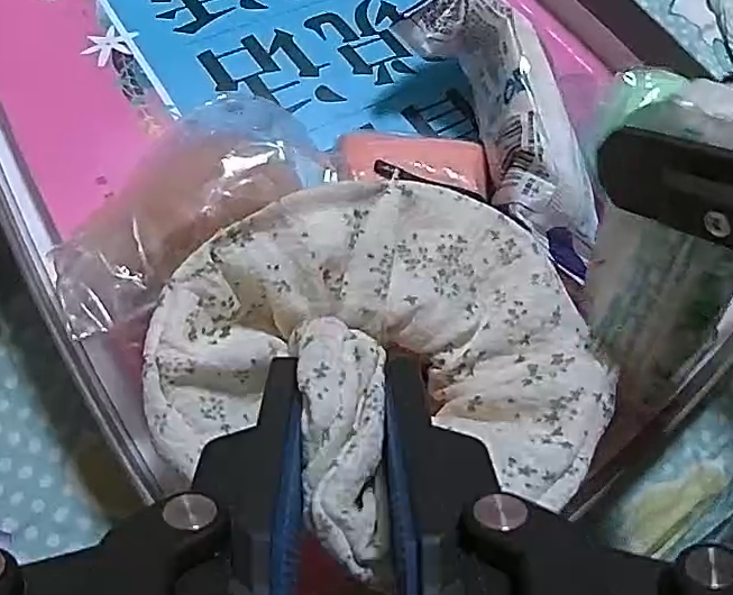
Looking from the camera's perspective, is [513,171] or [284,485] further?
[513,171]

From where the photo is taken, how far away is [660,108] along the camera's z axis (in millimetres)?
137

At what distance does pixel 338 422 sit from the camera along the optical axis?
10.8cm

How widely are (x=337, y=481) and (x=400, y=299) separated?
48 millimetres

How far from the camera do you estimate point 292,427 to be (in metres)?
0.102

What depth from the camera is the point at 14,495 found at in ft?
0.494

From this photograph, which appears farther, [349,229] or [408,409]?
[349,229]

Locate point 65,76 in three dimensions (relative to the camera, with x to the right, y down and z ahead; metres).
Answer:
(-0.096, -0.068, 0.197)

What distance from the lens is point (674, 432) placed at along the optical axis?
18.4 centimetres

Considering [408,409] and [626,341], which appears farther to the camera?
[626,341]

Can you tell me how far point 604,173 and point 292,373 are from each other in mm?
83

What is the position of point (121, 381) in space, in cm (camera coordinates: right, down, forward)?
(-4.9, 1.8, 13.3)

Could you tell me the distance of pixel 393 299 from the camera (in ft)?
0.456

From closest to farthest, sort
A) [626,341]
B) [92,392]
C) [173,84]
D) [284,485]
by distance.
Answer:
[284,485], [92,392], [626,341], [173,84]

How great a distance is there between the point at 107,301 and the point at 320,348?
0.163 feet

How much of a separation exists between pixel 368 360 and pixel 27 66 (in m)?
0.159

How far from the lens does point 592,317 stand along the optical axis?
0.161 metres

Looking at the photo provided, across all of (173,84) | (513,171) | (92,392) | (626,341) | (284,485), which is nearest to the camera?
(284,485)

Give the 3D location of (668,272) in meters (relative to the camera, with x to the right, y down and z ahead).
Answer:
(0.067, -0.004, 0.143)

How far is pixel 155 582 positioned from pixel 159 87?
0.560 feet

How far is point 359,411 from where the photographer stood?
110mm

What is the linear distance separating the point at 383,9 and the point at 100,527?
0.651ft

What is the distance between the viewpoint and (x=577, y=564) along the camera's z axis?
2.80 inches
